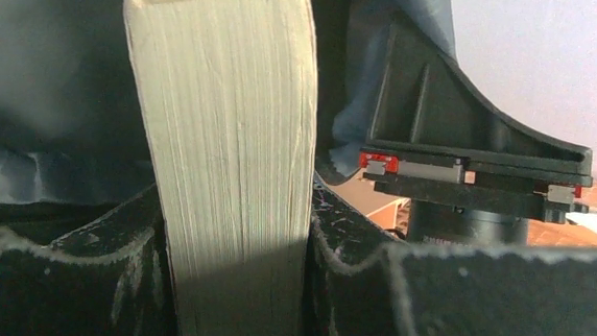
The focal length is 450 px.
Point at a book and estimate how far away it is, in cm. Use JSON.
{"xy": [218, 10], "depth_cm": 6.2}
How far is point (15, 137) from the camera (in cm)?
26.9
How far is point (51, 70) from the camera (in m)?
0.279
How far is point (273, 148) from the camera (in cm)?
7.1
